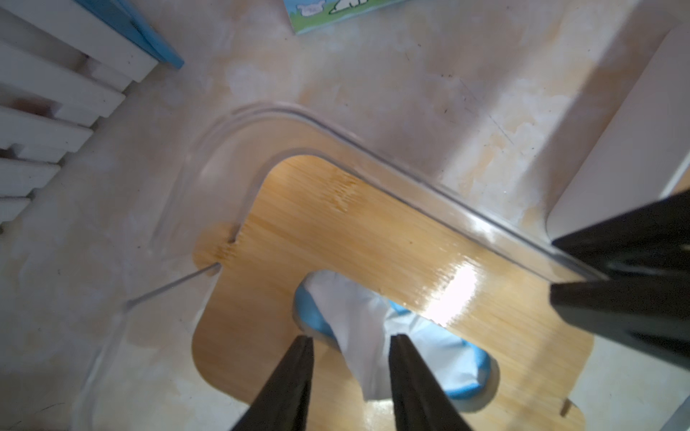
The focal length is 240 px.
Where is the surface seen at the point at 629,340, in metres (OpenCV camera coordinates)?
(0.086, 0.037, 0.074)

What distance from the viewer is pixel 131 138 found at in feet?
0.540

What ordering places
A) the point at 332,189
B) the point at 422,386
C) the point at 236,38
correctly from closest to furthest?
the point at 422,386
the point at 332,189
the point at 236,38

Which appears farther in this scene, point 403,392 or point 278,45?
point 278,45

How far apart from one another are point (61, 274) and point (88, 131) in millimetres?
96

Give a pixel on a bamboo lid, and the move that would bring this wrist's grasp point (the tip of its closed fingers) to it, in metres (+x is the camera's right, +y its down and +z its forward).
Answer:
[336,231], offset (-0.005, -0.043, 0.006)

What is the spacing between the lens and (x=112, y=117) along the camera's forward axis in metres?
0.164

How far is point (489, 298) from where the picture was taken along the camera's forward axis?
0.339ft

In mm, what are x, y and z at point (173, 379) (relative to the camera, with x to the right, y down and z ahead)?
(-126, 112, 174)

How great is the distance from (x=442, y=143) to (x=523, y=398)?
5.41 inches

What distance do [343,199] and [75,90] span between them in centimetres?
16.4

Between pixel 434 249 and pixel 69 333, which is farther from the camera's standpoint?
pixel 69 333

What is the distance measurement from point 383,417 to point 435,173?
0.443 ft

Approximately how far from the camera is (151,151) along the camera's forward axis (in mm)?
165

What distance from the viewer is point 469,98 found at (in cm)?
16.8

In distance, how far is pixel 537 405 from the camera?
0.106 m

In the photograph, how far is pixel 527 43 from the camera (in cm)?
16.7

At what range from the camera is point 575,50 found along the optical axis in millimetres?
168
